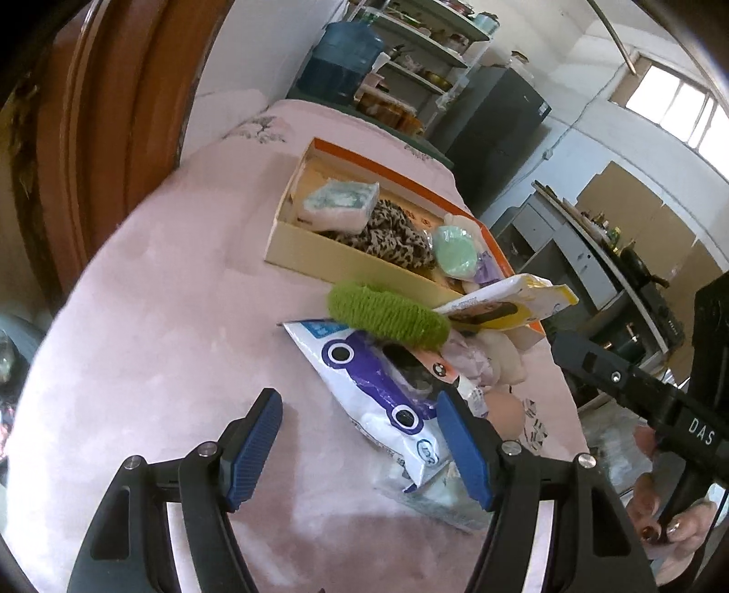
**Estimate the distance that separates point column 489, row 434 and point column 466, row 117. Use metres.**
approx. 2.416 metres

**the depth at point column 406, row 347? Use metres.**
approx. 0.141 metres

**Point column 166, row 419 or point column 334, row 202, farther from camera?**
point column 334, row 202

